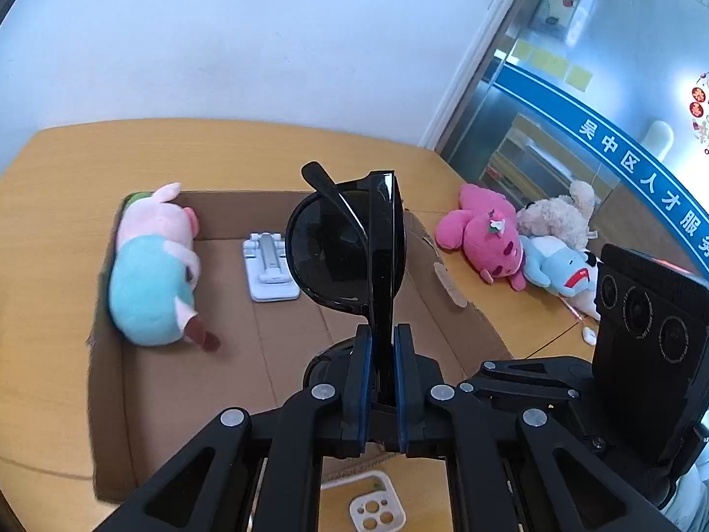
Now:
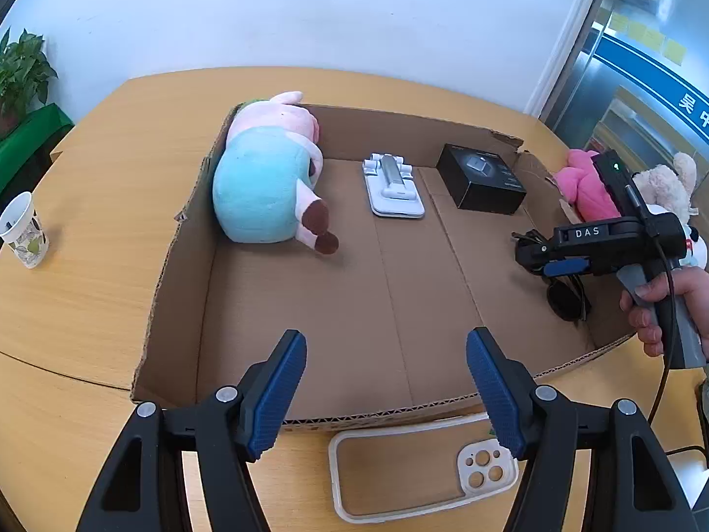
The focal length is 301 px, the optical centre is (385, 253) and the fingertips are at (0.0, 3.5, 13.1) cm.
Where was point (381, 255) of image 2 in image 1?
[260, 343]
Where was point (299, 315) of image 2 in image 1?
[197, 407]
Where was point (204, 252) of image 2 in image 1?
[114, 360]
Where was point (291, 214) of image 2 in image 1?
[175, 326]
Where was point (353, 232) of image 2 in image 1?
[234, 322]
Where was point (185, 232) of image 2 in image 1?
[96, 354]
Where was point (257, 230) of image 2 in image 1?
[151, 338]
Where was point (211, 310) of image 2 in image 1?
[130, 408]
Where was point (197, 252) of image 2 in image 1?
[108, 363]
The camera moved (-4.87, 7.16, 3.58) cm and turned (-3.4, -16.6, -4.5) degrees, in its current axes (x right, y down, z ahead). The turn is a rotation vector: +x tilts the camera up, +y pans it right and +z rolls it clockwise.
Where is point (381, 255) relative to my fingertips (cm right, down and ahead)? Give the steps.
Same point in image 1: (260, 343)
Lens distortion: too large to triangulate
Depth ≈ 30.9 cm
Right of the camera = (x − centre x) × depth ÷ focal length = (381 − 385) × 30.9 ÷ 301 = -0.4 cm
Down from the camera = (y − centre y) × depth ÷ focal length = (255 − 253) × 30.9 ÷ 301 = 0.2 cm
Offset = (right, down, depth) − fingertips = (-0.4, 0.2, 30.9) − (0.0, 3.5, 13.1) = (-0.4, -3.3, 17.8) cm
Between the fingers? no
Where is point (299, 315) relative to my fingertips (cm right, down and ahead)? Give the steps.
Same point in image 1: (197, 407)
Lens distortion: too large to triangulate
Depth ≈ 24.3 cm
Right of the camera ≈ -7.3 cm
Down from the camera ≈ 5.2 cm
Offset = (right, down, depth) − fingertips = (-7.3, 5.2, 24.3) − (0.0, 3.5, 13.1) = (-7.3, 1.7, 11.2) cm
Between the fingers? no
